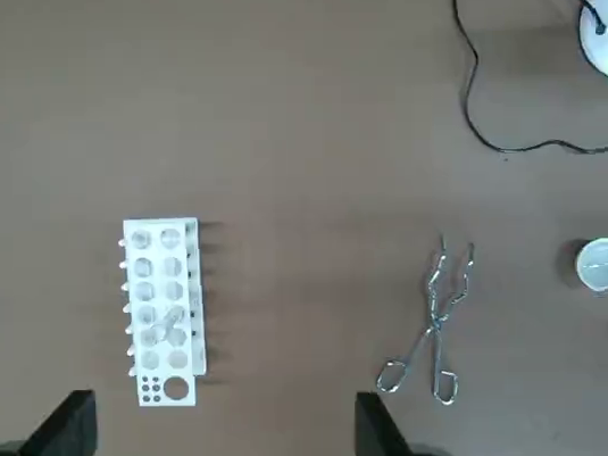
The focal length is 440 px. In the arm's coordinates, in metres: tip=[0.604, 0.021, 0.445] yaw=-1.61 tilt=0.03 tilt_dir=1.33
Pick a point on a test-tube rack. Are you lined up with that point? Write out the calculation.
Test-tube rack: at (164, 311)
Going straight down, the gripper lands at: (260, 252)
Offset right in the picture ≈ -0.111 m
Offset up in the picture ≈ -0.058 m
Picture right, in the arm's axes = (cos(yaw), sin(yaw)) = (cos(-1.61), sin(-1.61)) = (-0.039, -0.999)
Picture up, in the arm's axes = (-sin(yaw), cos(yaw)) = (0.999, -0.039)
Move = offset right · picture right + offset up · picture up = -0.111 · (-0.039, -0.999) + (-0.058) · (0.999, -0.039) = (-0.054, 0.113) m
Goal = tip + move = (0.604, 0.021) + (-0.054, 0.113) = (0.550, 0.134) m
Length of the move = √((-0.054)² + 0.113²) = 0.125 m
Lined up (within 0.02 m)? 0.125 ≥ 0.02, so no
